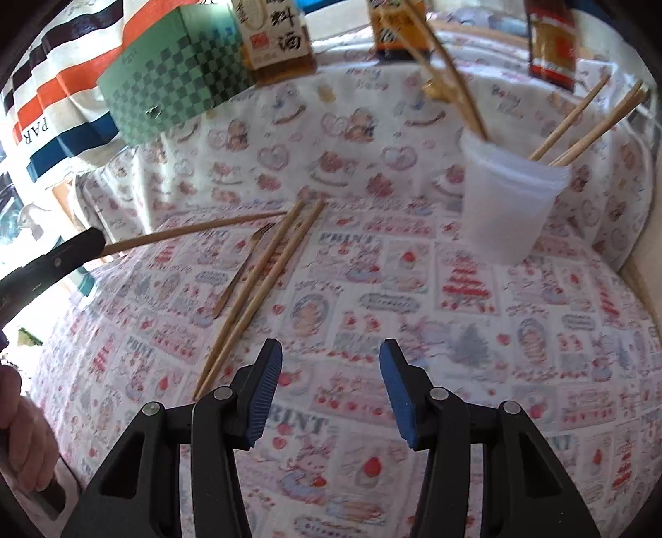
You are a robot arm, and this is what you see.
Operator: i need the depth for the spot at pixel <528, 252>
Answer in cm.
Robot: 17.6
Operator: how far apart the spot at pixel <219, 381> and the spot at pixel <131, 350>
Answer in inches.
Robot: 5.0
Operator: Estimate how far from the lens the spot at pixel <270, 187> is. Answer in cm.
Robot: 28.7
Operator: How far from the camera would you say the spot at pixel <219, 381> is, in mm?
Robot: 167
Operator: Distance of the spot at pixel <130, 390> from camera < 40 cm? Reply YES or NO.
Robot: YES
